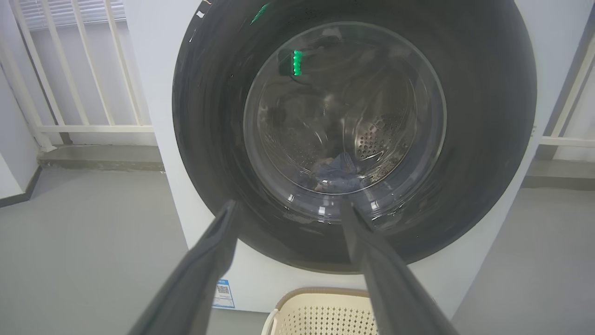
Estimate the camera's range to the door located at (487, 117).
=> Approx. 284 millimetres
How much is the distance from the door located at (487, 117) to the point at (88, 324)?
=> Approx. 894 millimetres
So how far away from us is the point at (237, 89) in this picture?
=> Approx. 328 millimetres
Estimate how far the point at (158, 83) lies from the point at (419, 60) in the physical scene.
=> Approx. 353 millimetres
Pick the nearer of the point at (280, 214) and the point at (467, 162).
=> The point at (467, 162)
